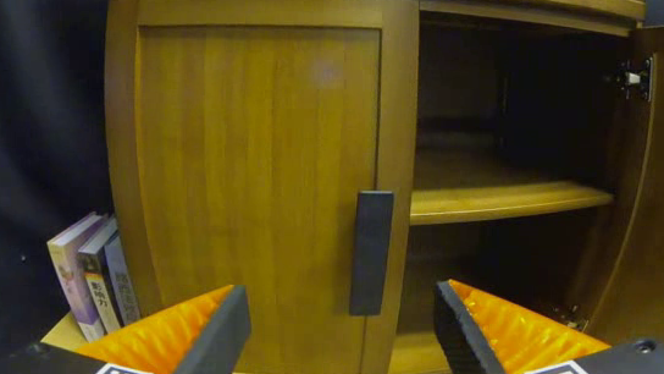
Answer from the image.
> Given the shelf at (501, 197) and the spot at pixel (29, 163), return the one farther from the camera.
spot at pixel (29, 163)
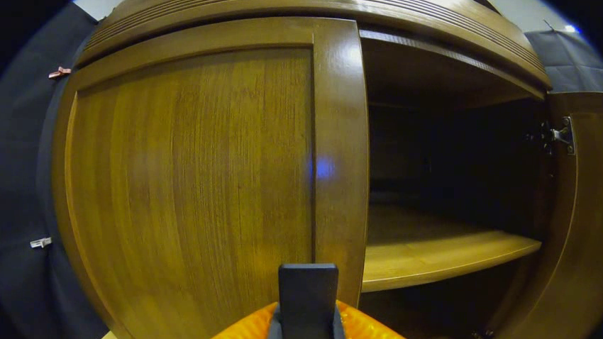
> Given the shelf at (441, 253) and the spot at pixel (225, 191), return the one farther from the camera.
shelf at (441, 253)
